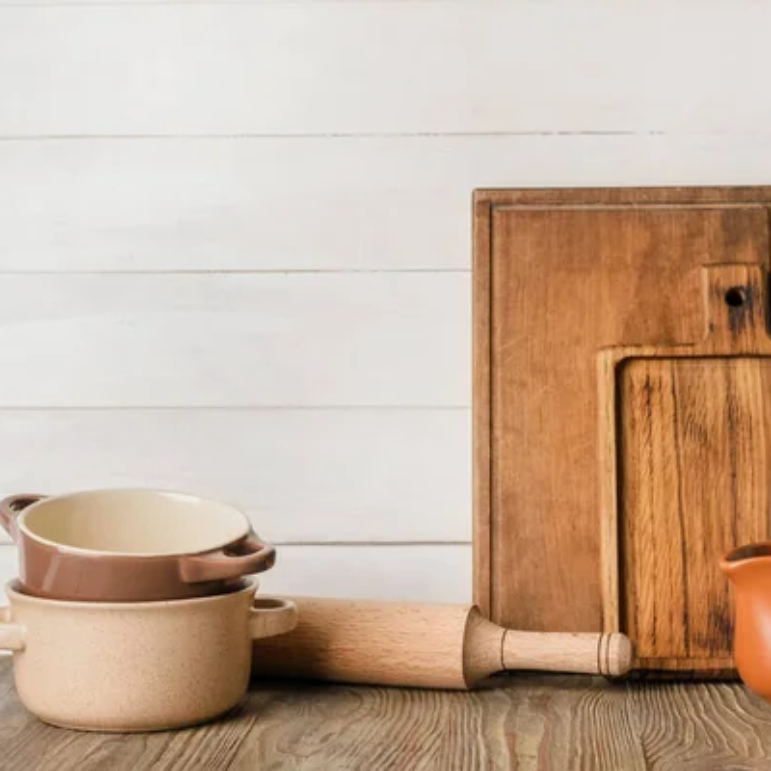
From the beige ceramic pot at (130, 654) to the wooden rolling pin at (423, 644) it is nineteen centimetres.
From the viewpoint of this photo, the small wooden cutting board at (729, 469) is one hundred sixteen centimetres away.
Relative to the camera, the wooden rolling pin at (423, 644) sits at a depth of one hundred ten centimetres.
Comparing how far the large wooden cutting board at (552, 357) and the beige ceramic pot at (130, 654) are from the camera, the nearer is the beige ceramic pot.
